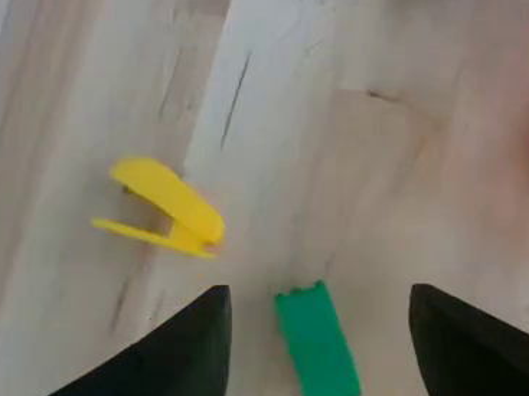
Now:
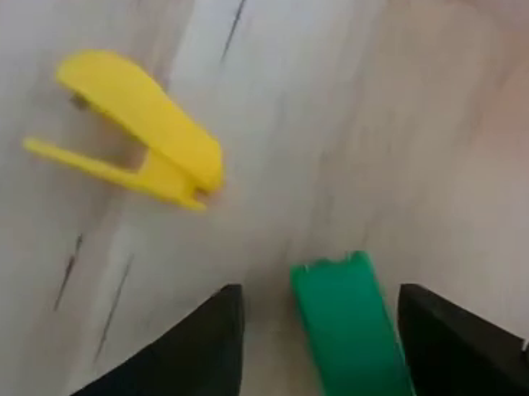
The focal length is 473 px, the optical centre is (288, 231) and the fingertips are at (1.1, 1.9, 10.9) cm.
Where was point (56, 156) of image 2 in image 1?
[113, 228]
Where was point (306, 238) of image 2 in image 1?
[284, 273]
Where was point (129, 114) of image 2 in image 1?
[159, 198]
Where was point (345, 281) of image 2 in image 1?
[311, 303]
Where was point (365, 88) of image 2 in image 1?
[320, 166]
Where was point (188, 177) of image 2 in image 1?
[200, 238]
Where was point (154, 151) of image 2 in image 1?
[178, 221]
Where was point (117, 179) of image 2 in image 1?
[153, 241]
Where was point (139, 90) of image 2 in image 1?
[167, 182]
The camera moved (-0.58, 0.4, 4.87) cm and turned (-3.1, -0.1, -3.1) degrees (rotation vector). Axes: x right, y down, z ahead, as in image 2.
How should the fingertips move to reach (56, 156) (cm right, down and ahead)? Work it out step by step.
In image 1: (113, 228)
Lens distortion: small
With the camera's turn undone = (113, 228) rotated by (3.1, 0.1, 3.1) degrees = (115, 193)
Shift in x = 115 - 56 = 59 px
Pixels from centre = 115 - 288 = -173 px
Depth = (focal length * move right - pixels from centre * move ahead) / shift = (473 * (-0.58) - (-173) * 4.87) / 59 = (-274.34 - (-842.51)) / 59 = 568.17 / 59 = 9.6 cm
Right of the camera = (x - centre x) * depth / focal length = (56 - 288) * 9.6 / 473 = -4.7 cm
Down from the camera = (y - centre y) * depth / focal length = (156 - 231) * 9.6 / 473 = -1.5 cm
Offset = (right, down, depth) - fingertips = (-4.7, -1.5, 9.6) - (1.1, 1.9, 10.9) = (-5.8, -3.4, -1.3) cm
Would closing now pinch that exact spot? no
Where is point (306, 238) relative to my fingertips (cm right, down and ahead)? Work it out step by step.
In image 1: (284, 273)
Lens distortion: small
With the camera's turn undone = (284, 273) rotated by (3.1, 0.1, 3.1) degrees = (283, 247)
Shift in x = 283 - 306 = -23 px
Pixels from centre = 283 - 288 = -5 px
Depth = (focal length * move right - pixels from centre * move ahead) / shift = (473 * (-0.58) - (-5) * 4.87) / (-23) = (-274.34 - (-24.35)) / (-23) = -249.99 / (-23) = 10.9 cm
Right of the camera = (x - centre x) * depth / focal length = (306 - 288) * 10.9 / 473 = 0.4 cm
Down from the camera = (y - centre y) * depth / focal length = (238 - 231) * 10.9 / 473 = 0.2 cm
Offset = (right, down, depth) - fingertips = (0.4, 0.2, 10.9) - (1.1, 1.9, 10.9) = (-0.7, -1.7, 0.0) cm
Would closing now pinch that exact spot? maybe
